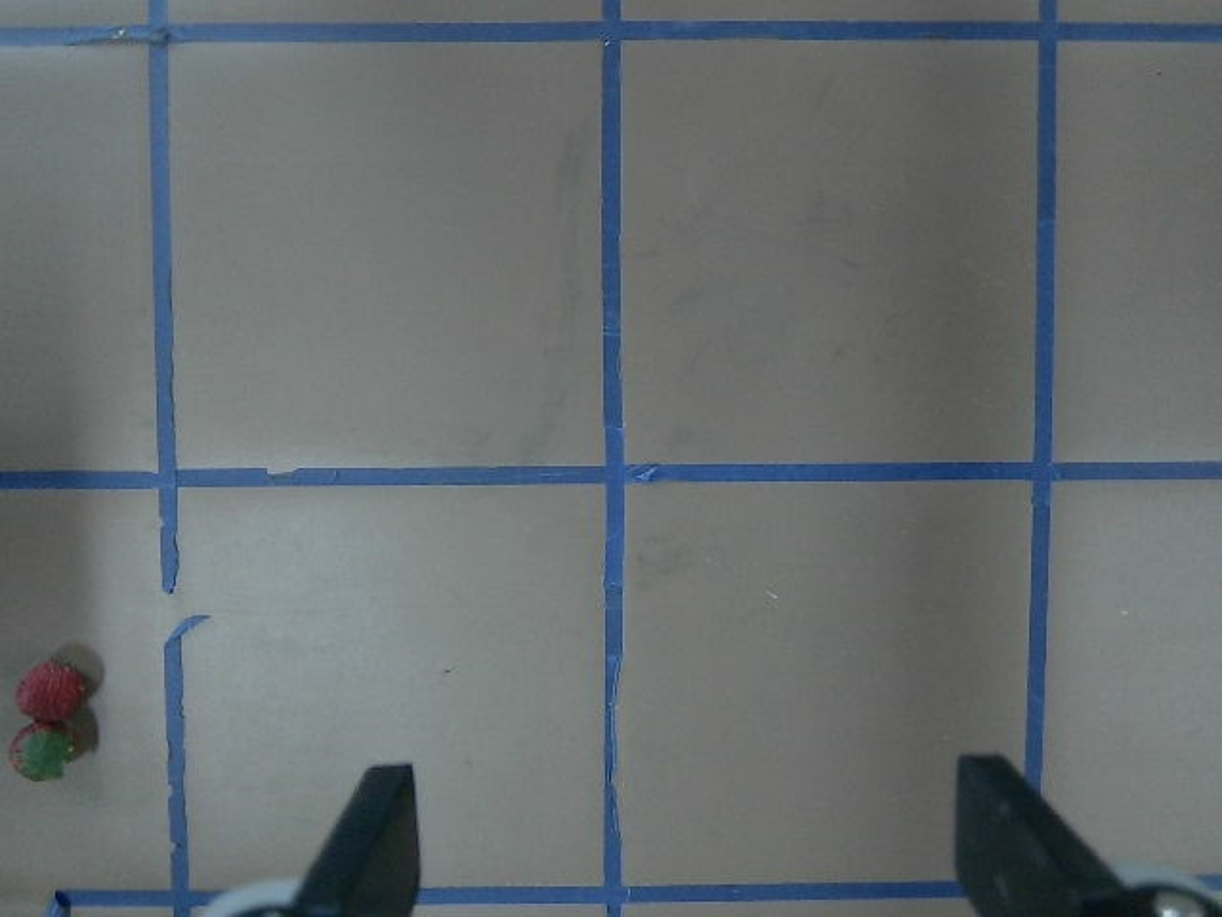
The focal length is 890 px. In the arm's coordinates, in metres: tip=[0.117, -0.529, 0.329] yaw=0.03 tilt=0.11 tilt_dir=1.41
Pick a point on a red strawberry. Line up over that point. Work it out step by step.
Red strawberry: pixel (52, 692)
Going straight down, the gripper lands at: (630, 570)
Gap right in the picture ≈ -0.310 m
Gap up in the picture ≈ -0.056 m
Picture right, in the arm's axes = (cos(yaw), sin(yaw)) = (cos(0.03), sin(0.03)) = (1.000, 0.030)
Picture up, in the arm's axes = (-sin(yaw), cos(yaw)) = (-0.030, 1.000)
Move = gap right × picture right + gap up × picture up = -0.310 × (1.000, 0.030) + (-0.056) × (-0.030, 1.000) = (-0.308, -0.065) m
Goal = tip + move = (0.117, -0.529) + (-0.308, -0.065) = (-0.191, -0.594) m
Length of the move = √((-0.308)² + (-0.065)²) = 0.315 m
Lined up before moving (within 0.02 m)? 0.315 ≥ 0.02, so no
